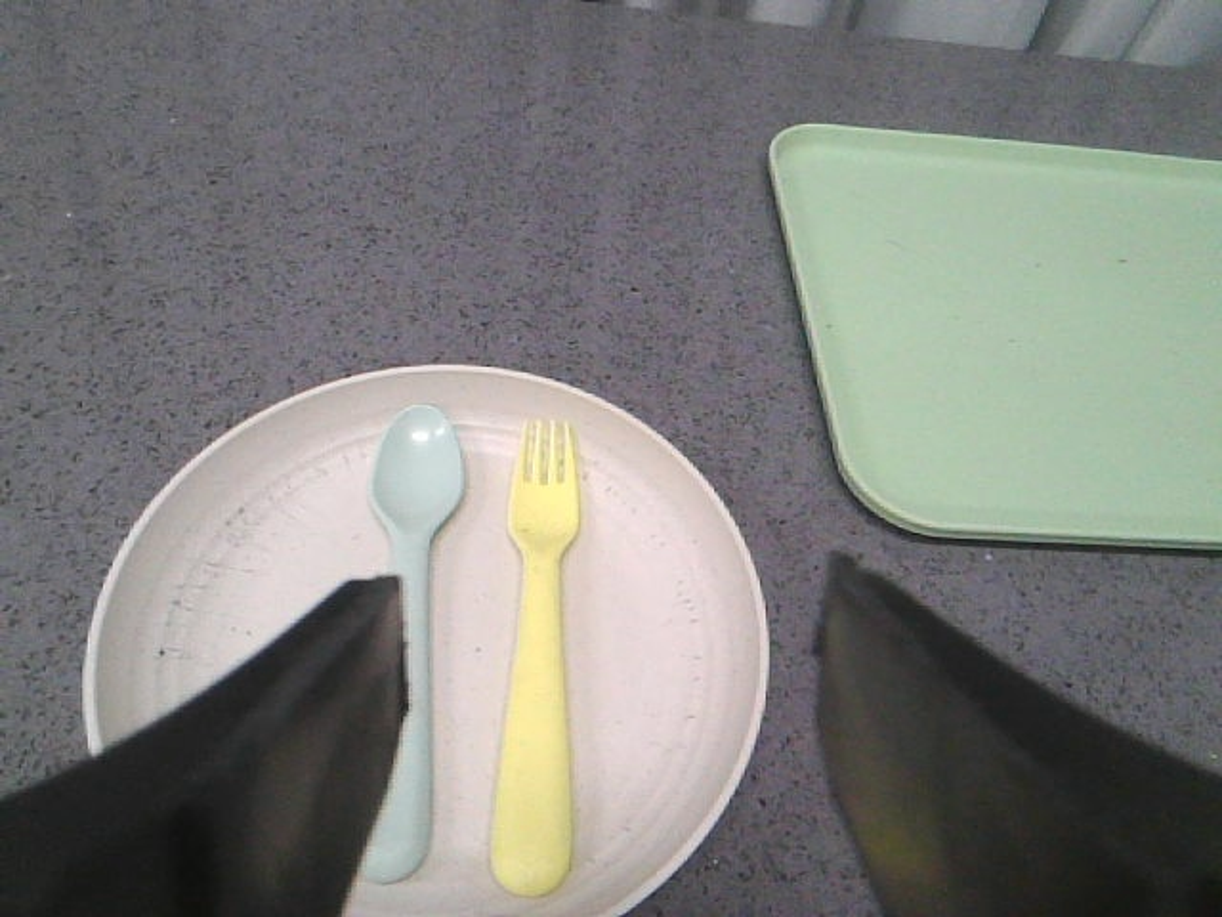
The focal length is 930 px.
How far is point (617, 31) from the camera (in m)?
0.584
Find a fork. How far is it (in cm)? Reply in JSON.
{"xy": [531, 820], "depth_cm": 26.0}
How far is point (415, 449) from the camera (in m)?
0.336
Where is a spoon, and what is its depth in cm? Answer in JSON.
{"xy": [417, 467], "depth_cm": 33.3}
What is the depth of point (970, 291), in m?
0.453
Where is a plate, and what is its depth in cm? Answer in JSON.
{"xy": [264, 524], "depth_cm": 31.8}
